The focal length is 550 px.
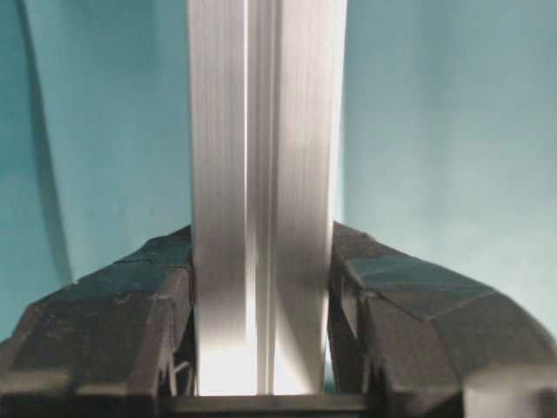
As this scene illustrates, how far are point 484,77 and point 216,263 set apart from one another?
29.8 centimetres

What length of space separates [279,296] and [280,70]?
4.8 cm

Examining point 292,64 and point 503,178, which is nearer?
point 292,64

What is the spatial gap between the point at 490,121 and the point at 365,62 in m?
0.09

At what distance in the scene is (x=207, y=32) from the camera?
10.8cm

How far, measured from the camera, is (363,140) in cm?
37.4

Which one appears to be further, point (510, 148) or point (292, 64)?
point (510, 148)

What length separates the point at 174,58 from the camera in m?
0.36

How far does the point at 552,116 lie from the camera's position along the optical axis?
0.36 meters

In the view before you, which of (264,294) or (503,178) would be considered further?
(503,178)

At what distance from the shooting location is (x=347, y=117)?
369 mm

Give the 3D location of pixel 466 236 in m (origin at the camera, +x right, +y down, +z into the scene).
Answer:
(0.140, 0.022, 0.393)

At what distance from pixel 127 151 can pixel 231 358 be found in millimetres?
279

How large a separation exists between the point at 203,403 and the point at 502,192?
353 mm

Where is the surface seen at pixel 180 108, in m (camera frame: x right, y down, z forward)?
(-0.059, -0.065, 0.369)

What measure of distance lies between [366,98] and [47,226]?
0.24 metres

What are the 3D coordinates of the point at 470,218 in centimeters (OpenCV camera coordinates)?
(14.2, 0.9, 38.8)

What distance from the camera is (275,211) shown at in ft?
0.39

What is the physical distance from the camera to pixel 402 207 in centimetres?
38.7

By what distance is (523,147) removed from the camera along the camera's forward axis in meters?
0.37

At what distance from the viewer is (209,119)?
11.2 centimetres
